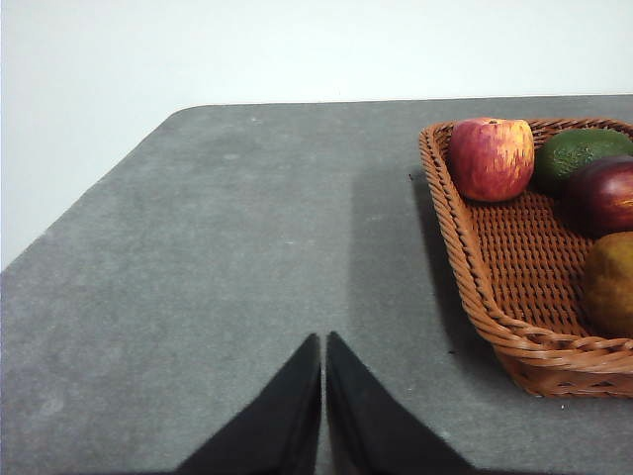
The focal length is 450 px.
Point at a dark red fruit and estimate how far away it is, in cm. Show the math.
Pixel: (605, 193)
Edges: (597, 160), (597, 233)
Size in the image = 233 − 160 = 73 px
Actual size ≈ 5.4 cm
Depth = focal length × actual size / size in the image = 450 × 5.4 / 73 = 33.3 cm
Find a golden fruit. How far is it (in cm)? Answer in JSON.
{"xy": [608, 283], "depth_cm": 24.8}
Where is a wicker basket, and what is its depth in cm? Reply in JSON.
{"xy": [457, 248], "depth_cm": 26.1}
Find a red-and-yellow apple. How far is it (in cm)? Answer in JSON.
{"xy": [492, 159], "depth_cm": 35.8}
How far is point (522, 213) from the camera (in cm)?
37.8
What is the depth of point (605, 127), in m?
0.401
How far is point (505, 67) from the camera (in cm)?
67.8
